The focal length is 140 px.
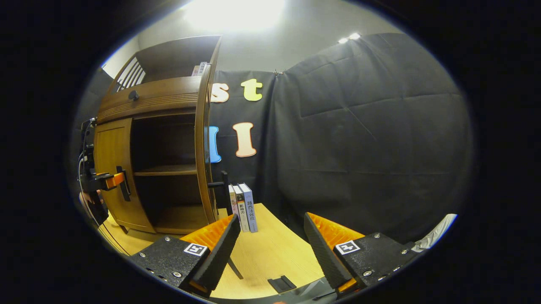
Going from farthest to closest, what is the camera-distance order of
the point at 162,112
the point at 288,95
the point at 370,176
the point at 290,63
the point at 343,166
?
1. the point at 290,63
2. the point at 288,95
3. the point at 343,166
4. the point at 370,176
5. the point at 162,112

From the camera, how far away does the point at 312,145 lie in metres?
0.794

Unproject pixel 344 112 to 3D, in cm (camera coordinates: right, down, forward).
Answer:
(38.7, -25.9, 61.5)

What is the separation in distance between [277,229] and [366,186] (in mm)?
490

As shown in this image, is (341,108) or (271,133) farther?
(271,133)

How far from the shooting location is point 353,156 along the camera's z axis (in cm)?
57.5

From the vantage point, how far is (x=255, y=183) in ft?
4.078

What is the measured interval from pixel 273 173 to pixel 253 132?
46.2 centimetres

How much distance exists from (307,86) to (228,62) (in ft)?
3.311

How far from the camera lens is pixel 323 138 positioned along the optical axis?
2.392 ft

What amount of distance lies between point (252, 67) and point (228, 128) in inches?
34.28

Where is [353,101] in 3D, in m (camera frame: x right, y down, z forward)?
(0.428, -0.312, 0.560)

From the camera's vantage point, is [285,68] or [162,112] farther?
[285,68]

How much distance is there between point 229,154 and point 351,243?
3.901 ft

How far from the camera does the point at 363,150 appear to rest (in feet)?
1.747

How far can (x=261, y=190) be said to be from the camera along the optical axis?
1.260 m

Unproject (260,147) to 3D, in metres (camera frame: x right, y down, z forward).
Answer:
(-0.095, -0.075, 1.247)

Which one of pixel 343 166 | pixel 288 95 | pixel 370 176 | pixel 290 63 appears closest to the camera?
pixel 370 176

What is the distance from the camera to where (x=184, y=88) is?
0.350 metres

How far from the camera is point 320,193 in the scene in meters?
0.707

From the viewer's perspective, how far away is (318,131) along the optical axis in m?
0.759

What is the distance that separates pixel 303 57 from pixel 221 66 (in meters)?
0.967

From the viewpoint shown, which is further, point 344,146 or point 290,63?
point 290,63
